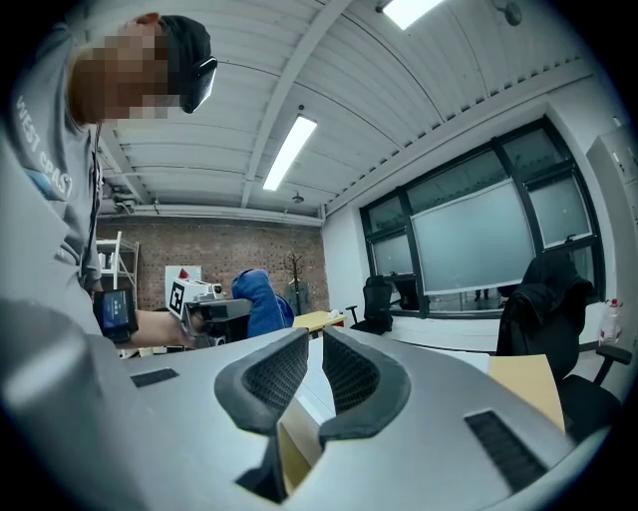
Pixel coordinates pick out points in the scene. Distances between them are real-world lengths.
The distance of the spot at column 206, row 130 from the spot at column 363, row 294 is about 3.41 metres.
From the spot at column 218, row 232 to the spot at column 298, row 240 it is 1.74 metres.
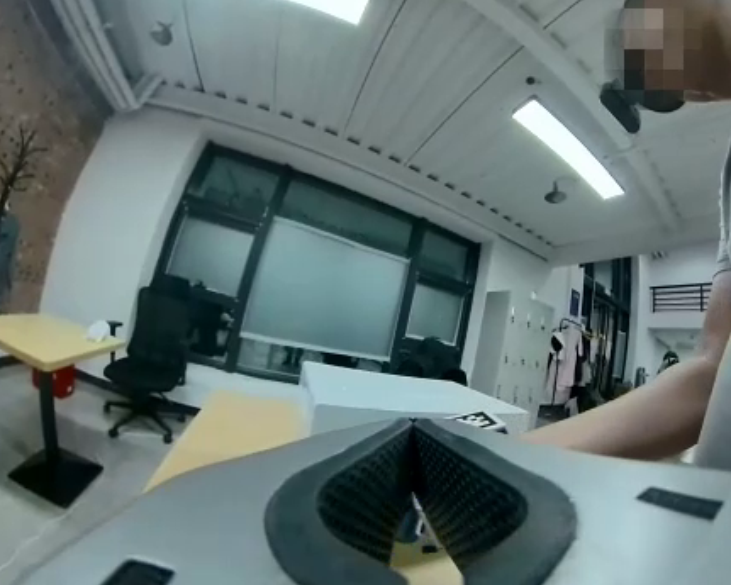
The distance of the spot at column 596, row 251 from the spot at column 282, row 355 is about 4.22 metres.
From the spot at column 211, row 358 to the spot at column 436, row 245 it is 2.96 metres.
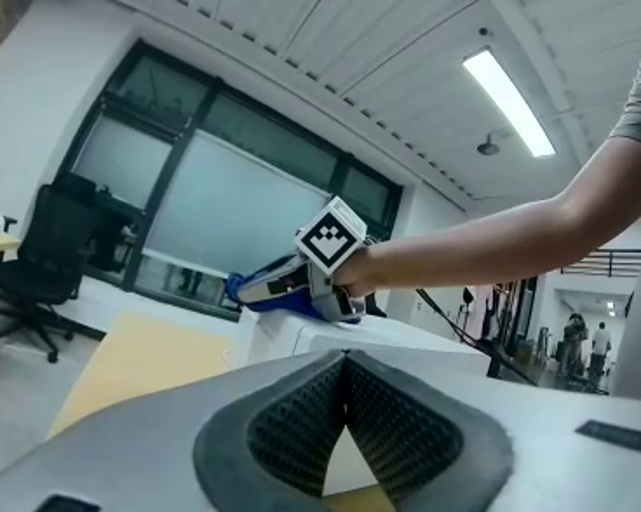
The distance of the spot at column 260, row 91 from the spot at column 507, row 188 is about 3.44 metres.
From the spot at column 162, row 370 to the spot at column 338, row 74 it is 2.64 metres.
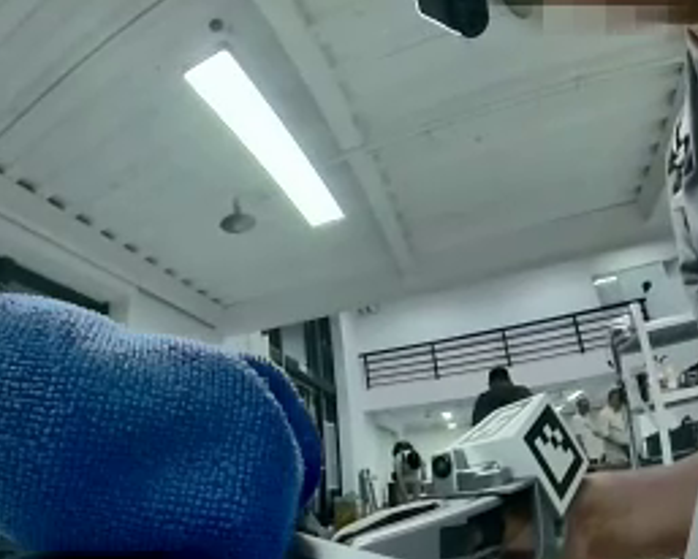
The distance of the spot at column 511, row 202 from the spot at column 221, row 272 is about 2.36 metres.
From the spot at column 137, row 112 to the spot at column 552, row 134 it is 2.36 metres.
